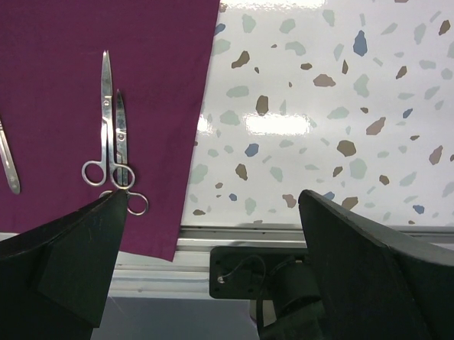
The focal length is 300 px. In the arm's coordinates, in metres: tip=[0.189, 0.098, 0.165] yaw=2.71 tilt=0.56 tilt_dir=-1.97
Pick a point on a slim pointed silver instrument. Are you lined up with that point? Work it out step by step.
Slim pointed silver instrument: pixel (11, 175)
Spot straight below the gripper: (217, 130)
Error right in the image ≈ -0.217 m
Error up in the image ≈ -0.047 m
Image right, in the arm's axes = (cos(yaw), sin(yaw)) = (cos(2.71), sin(2.71)) = (-0.908, 0.418)
Image up, in the arm's axes = (-sin(yaw), cos(yaw)) = (-0.418, -0.908)
Move = error right × image right + error up × image up = -0.217 × (-0.908, 0.418) + (-0.047) × (-0.418, -0.908) = (0.217, -0.048) m
Target = tip + move = (0.189, 0.098) + (0.217, -0.048) = (0.406, 0.050) m
Length of the move = √(0.217² + (-0.048)²) = 0.222 m
Lined up (within 0.02 m)? 0.222 ≥ 0.02, so no
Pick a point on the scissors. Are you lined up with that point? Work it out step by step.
Scissors: pixel (121, 141)
Spot straight below the gripper: (217, 130)
Error right in the image ≈ -0.094 m
Error up in the image ≈ -0.010 m
Image right, in the arm's axes = (cos(yaw), sin(yaw)) = (cos(2.71), sin(2.71)) = (-0.908, 0.418)
Image up, in the arm's axes = (-sin(yaw), cos(yaw)) = (-0.418, -0.908)
Move = error right × image right + error up × image up = -0.094 × (-0.908, 0.418) + (-0.010) × (-0.418, -0.908) = (0.090, -0.030) m
Target = tip + move = (0.189, 0.098) + (0.090, -0.030) = (0.279, 0.068) m
Length of the move = √(0.090² + (-0.030)²) = 0.095 m
Lined up (within 0.02 m)? 0.095 ≥ 0.02, so no
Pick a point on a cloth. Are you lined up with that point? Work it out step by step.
Cloth: pixel (40, 30)
Spot straight below the gripper: (217, 130)
Error right in the image ≈ -0.159 m
Error up in the image ≈ 0.093 m
Image right, in the arm's axes = (cos(yaw), sin(yaw)) = (cos(2.71), sin(2.71)) = (-0.908, 0.418)
Image up, in the arm's axes = (-sin(yaw), cos(yaw)) = (-0.418, -0.908)
Move = error right × image right + error up × image up = -0.159 × (-0.908, 0.418) + 0.093 × (-0.418, -0.908) = (0.105, -0.151) m
Target = tip + move = (0.189, 0.098) + (0.105, -0.151) = (0.294, -0.053) m
Length of the move = √(0.105² + (-0.151)²) = 0.184 m
Lined up (within 0.02 m)? 0.184 ≥ 0.02, so no
